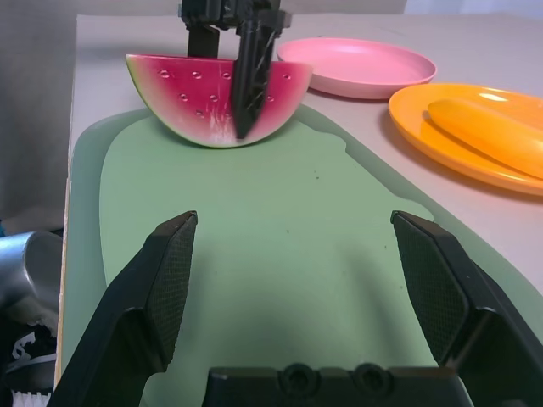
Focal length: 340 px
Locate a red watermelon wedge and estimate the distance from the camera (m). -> column 195, row 106, 0.253 meters
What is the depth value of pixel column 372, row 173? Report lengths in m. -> 0.254
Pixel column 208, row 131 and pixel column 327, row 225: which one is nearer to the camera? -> pixel column 327, row 225
